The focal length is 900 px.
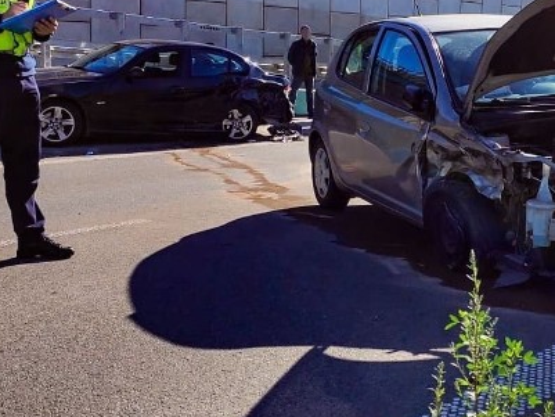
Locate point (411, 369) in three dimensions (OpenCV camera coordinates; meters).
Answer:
(0.62, 0.74, 4.11)

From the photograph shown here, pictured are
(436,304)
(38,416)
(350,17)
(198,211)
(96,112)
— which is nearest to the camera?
(38,416)

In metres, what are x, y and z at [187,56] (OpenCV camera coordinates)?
(-1.31, -2.25, 13.40)

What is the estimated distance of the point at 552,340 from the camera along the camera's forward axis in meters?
4.41

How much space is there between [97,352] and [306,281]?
1.56 metres

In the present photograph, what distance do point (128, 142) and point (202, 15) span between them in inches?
389

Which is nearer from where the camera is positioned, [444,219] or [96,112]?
[444,219]

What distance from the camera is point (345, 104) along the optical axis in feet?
23.4

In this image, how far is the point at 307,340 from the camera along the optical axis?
14.8 ft

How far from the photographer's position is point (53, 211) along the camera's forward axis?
773 cm

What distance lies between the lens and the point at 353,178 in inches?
279

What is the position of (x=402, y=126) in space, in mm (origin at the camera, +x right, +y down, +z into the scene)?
(860, -565, 6135)

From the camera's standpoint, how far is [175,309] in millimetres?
5080

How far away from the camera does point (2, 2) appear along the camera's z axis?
18.1 feet

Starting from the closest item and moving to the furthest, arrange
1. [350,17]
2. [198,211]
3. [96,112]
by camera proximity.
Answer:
1. [198,211]
2. [96,112]
3. [350,17]

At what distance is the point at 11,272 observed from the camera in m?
5.82

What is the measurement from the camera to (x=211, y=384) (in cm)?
400

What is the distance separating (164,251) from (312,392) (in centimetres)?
274

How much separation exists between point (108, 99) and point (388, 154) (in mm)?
7053

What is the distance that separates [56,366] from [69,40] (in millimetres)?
16843

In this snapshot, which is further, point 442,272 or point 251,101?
point 251,101

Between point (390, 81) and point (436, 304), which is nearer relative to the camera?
point (436, 304)

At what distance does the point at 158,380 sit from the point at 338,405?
835 mm
